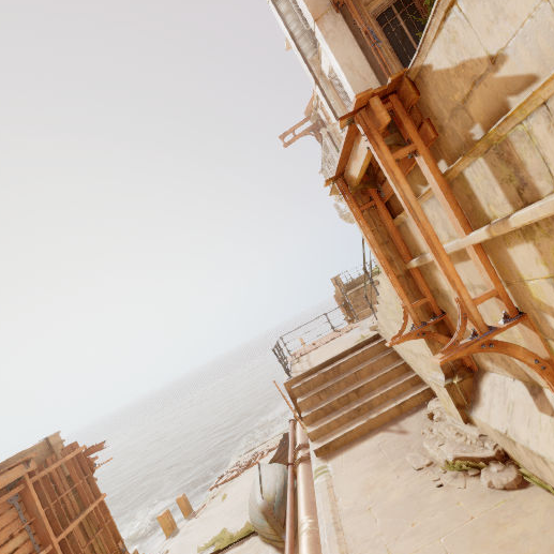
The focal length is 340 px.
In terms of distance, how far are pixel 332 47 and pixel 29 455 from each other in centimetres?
1452

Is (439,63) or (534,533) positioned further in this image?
(534,533)

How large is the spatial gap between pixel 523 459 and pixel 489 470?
515 mm

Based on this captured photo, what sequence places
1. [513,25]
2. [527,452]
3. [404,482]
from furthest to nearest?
[404,482]
[527,452]
[513,25]

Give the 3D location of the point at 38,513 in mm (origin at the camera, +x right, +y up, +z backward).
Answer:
(-6722, -6741, -10034)

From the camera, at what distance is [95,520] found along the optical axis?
11833 mm

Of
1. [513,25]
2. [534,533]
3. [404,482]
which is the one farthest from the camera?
[404,482]

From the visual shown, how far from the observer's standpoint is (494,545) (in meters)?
3.21

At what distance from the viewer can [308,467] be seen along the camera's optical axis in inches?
344

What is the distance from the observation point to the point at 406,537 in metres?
3.91

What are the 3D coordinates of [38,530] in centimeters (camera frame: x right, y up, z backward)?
(-670, -720, -999)

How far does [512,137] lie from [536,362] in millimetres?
2148

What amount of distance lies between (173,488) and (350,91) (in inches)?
1331

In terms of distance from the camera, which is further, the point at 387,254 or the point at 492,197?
the point at 387,254

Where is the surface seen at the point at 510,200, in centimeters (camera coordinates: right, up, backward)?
(194, 62, -272)

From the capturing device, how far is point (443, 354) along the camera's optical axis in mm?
3235

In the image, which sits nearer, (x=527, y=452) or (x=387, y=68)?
(x=527, y=452)

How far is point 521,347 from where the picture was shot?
125 inches

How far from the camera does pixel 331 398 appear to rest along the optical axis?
8450 millimetres

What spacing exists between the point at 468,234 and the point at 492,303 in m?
0.95

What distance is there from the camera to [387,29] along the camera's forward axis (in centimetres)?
952

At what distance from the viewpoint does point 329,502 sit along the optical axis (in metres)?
5.38

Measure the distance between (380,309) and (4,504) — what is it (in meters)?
11.3
